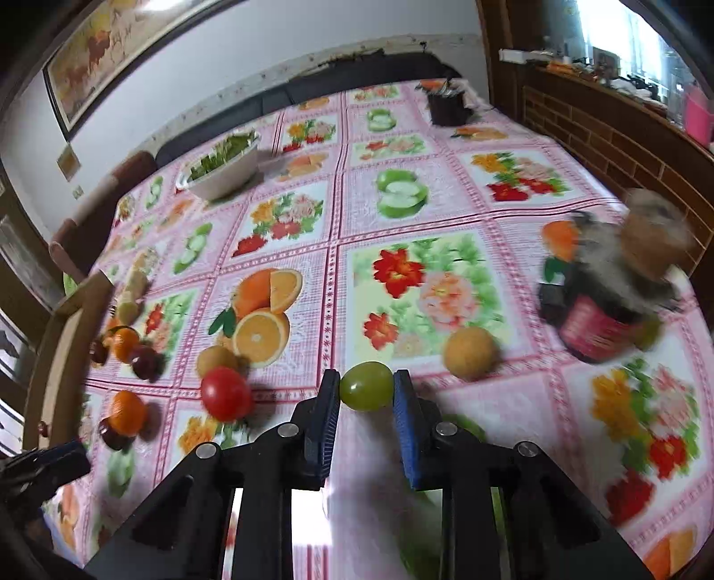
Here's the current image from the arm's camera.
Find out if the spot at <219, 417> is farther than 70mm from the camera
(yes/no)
Yes
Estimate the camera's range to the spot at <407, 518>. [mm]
Approx. 93mm
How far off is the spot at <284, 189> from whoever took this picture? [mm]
Approx. 301mm
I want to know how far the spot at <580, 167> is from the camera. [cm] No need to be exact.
Approx. 20cm
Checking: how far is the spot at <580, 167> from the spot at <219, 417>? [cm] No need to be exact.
Approx. 39cm
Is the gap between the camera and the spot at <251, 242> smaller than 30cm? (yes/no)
Yes
